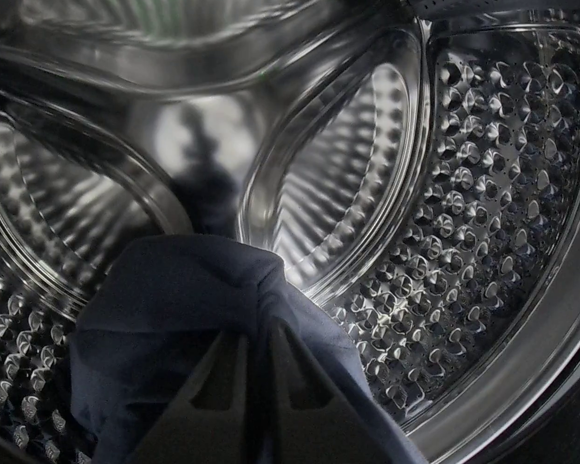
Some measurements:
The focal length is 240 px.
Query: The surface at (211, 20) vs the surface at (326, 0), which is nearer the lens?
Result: the surface at (211, 20)
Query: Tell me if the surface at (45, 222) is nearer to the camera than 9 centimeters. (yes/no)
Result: no
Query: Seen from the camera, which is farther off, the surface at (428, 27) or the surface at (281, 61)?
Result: the surface at (428, 27)
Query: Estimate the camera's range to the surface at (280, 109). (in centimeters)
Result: 17.0 centimeters
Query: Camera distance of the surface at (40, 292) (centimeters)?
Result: 16.6 centimeters
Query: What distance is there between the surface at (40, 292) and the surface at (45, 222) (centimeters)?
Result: 7.8 centimeters
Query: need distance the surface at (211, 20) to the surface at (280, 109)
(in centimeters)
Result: 8.6 centimeters
